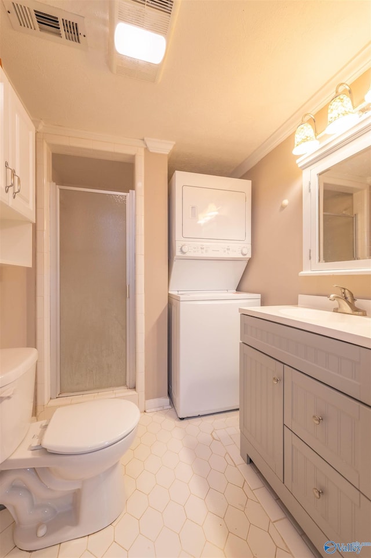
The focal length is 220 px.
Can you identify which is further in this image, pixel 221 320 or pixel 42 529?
pixel 221 320

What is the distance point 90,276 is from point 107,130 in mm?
1199

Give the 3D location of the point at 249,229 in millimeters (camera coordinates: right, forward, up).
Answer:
(602, 2098, 469)

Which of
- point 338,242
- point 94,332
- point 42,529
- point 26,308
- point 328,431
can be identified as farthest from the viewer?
point 94,332

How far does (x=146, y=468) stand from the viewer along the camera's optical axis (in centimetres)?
132

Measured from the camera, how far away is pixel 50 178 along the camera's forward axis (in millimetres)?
1915

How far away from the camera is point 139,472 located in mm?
1297

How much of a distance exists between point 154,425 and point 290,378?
48.6 inches

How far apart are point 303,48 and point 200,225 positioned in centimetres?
117

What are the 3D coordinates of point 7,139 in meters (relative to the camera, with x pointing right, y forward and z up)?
(-0.82, 1.03, 0.64)

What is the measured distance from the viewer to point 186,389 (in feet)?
5.76

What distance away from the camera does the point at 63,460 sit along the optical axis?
3.01ft

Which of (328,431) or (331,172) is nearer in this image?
(328,431)

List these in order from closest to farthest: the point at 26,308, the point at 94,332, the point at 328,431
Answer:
the point at 328,431 → the point at 26,308 → the point at 94,332

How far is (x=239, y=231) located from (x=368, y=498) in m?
1.77

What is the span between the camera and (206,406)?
5.94ft

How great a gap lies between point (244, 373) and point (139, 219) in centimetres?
142

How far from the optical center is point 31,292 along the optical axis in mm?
1722

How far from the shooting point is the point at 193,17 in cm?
97

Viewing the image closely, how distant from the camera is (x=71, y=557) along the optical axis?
90cm

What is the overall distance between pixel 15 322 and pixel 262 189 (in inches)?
88.8

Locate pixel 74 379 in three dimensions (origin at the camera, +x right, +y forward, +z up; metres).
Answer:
(-0.98, 1.98, -0.89)

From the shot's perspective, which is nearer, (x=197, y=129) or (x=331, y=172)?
(x=331, y=172)
